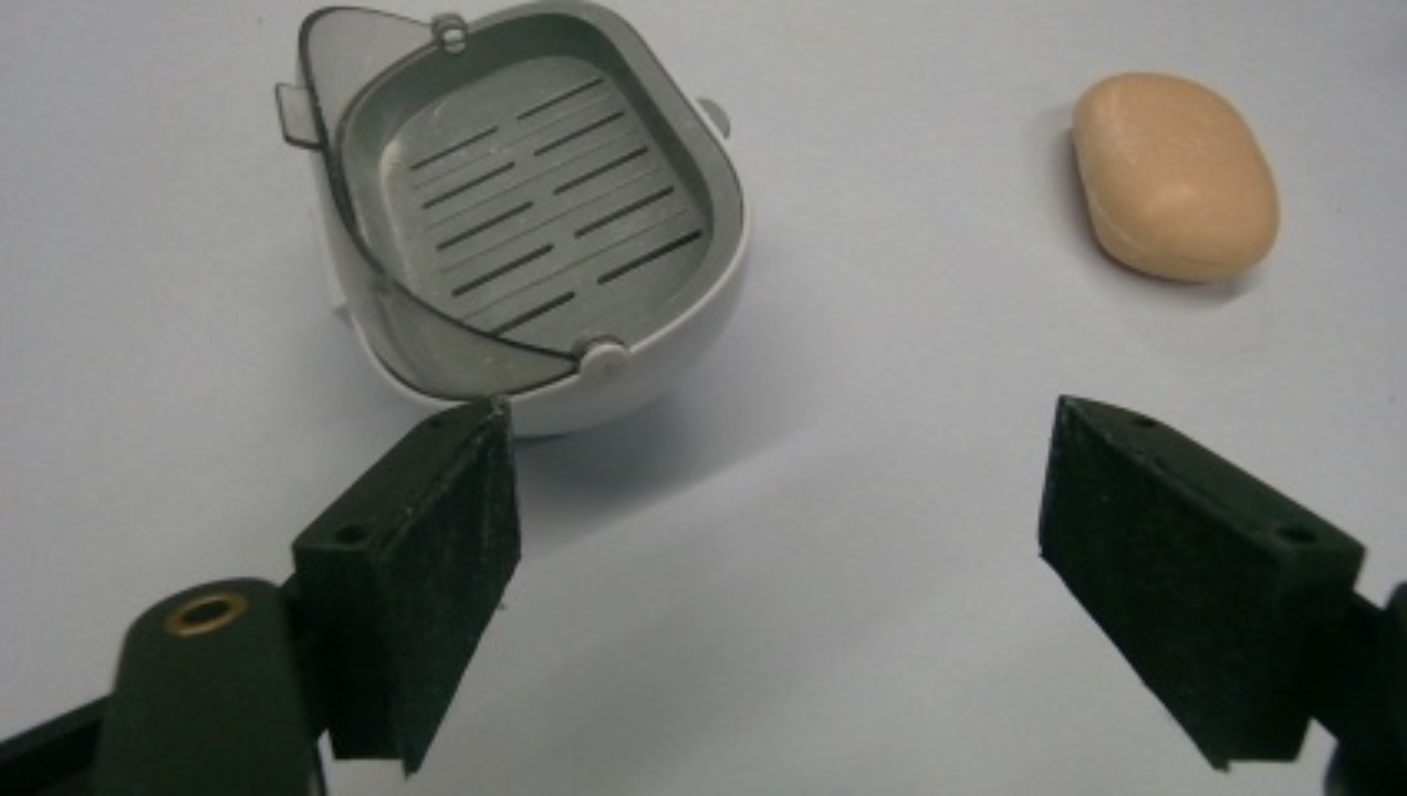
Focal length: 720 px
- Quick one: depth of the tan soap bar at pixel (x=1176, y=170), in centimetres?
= 21.5
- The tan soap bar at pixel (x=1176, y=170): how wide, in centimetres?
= 5.8
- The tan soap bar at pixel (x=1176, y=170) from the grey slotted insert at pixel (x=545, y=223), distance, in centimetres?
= 18.8
